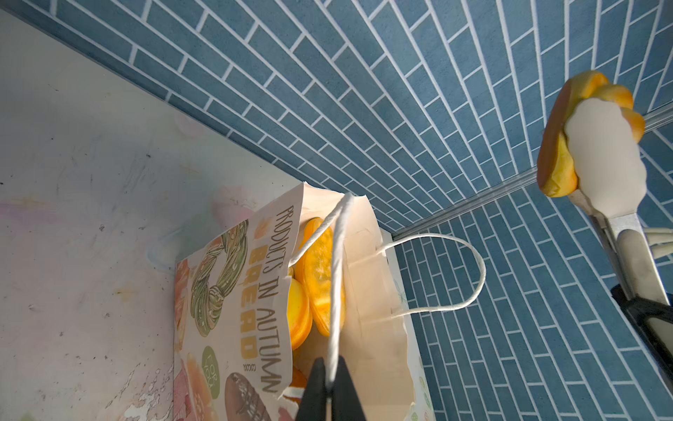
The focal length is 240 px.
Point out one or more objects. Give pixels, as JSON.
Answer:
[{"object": "handle", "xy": [338, 284]}]

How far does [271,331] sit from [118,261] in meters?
0.277

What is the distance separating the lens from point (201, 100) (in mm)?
480

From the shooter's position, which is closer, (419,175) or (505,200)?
(419,175)

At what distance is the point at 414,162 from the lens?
0.698 m

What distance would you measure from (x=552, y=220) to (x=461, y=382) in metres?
0.559

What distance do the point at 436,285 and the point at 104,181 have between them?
94.5 cm

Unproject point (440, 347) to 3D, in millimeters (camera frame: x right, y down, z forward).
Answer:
(390, 412, 839)

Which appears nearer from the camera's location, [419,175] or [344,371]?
[344,371]

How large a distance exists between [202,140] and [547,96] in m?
0.784

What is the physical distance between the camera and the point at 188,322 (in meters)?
0.277

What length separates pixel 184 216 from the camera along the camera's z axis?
1.271ft

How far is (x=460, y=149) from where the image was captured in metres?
0.674

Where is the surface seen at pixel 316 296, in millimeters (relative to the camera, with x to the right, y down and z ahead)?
(-15, 66, 229)

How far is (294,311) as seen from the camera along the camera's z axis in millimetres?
216

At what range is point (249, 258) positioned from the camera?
0.682ft

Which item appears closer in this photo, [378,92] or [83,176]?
[83,176]

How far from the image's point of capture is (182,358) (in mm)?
278
